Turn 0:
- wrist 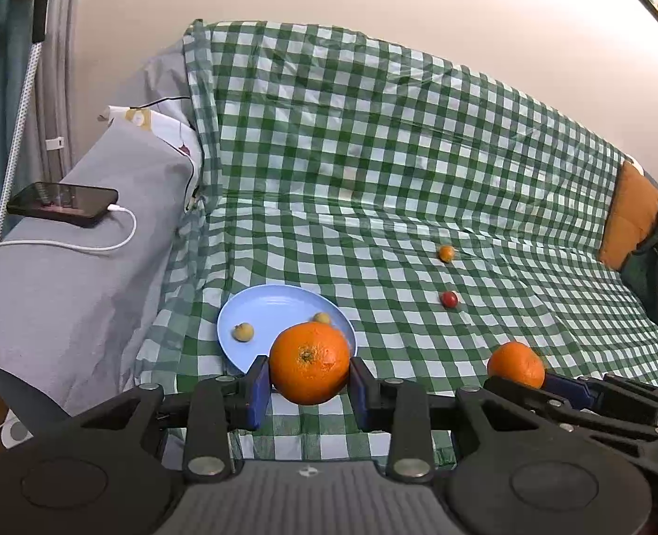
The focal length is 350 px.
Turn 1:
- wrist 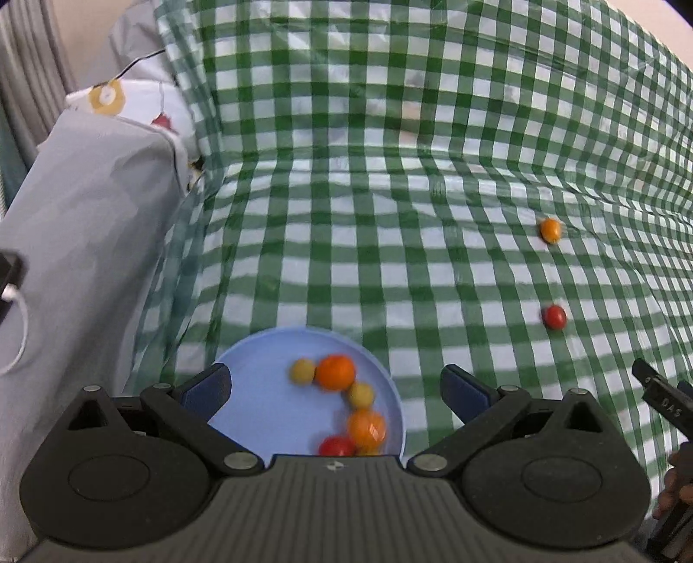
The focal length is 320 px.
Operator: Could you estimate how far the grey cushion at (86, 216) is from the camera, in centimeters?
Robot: approximately 25.9 centimeters
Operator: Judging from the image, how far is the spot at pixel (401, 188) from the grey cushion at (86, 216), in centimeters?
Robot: approximately 42.9 centimeters
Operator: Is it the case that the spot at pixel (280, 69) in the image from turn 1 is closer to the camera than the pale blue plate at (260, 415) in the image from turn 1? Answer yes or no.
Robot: no
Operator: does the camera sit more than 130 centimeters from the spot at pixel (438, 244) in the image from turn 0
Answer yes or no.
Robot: no
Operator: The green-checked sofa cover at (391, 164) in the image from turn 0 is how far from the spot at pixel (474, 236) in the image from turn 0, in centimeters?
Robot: approximately 29.1 centimeters
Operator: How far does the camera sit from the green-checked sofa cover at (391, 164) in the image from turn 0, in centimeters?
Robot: approximately 84.9 centimeters
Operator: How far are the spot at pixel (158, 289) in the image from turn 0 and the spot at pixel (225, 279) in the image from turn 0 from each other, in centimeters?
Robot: approximately 10.8 centimeters
